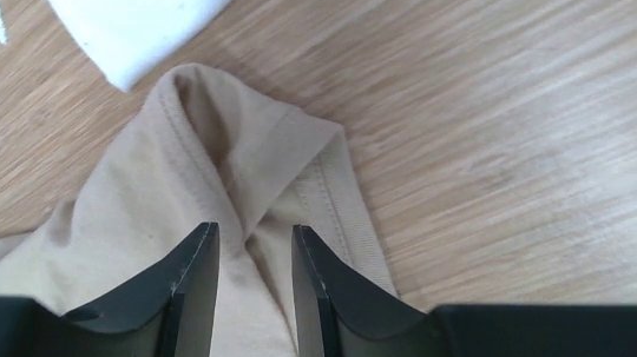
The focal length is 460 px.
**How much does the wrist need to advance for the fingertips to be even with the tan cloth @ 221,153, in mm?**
41 mm.

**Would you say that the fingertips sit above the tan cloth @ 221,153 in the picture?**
No.

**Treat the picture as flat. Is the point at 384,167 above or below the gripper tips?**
Above.

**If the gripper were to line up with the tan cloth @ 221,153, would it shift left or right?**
Left.

